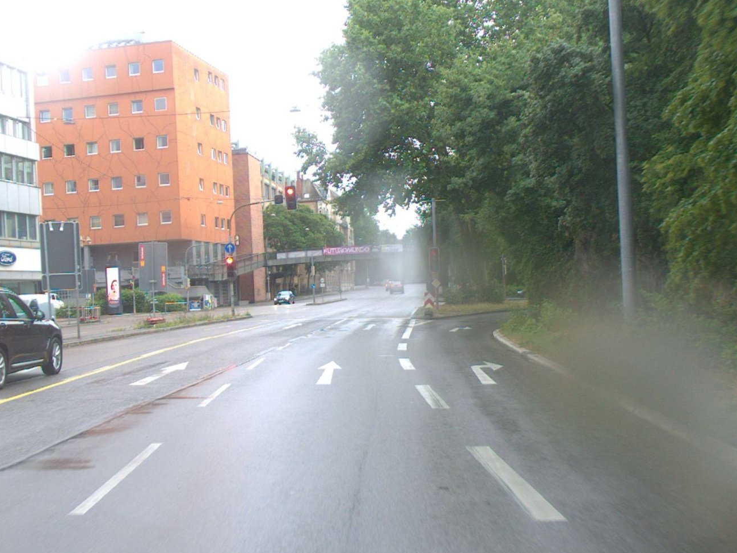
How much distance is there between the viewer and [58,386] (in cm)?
1555

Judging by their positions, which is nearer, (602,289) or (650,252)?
(650,252)

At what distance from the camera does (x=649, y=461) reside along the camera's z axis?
827 cm

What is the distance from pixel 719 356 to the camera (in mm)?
13878

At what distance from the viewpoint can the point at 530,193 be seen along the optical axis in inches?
1121

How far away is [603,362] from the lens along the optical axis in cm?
1612

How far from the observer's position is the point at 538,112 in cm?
2327

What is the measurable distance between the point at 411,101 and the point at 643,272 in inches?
1195

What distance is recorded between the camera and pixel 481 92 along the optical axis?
29376 mm

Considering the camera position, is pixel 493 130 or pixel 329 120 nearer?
pixel 493 130

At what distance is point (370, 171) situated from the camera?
186 ft

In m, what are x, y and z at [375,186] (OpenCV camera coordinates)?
(0.41, -5.42, 57.95)

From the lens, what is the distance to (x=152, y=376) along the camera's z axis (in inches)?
674

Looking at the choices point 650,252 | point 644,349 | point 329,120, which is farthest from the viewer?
point 329,120

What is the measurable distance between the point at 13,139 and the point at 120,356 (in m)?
40.7

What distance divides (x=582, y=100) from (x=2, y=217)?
4519 centimetres

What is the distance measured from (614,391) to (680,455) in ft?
14.6

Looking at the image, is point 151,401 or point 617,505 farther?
point 151,401

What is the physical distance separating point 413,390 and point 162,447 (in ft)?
19.6

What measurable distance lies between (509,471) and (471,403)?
15.1 feet

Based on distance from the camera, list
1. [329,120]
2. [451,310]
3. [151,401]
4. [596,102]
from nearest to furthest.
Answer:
[151,401] → [596,102] → [451,310] → [329,120]

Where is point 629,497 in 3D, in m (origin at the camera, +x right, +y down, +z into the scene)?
(1.97, 1.59, 6.93)

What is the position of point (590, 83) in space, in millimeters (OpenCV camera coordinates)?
(5122, -4242, 21320)
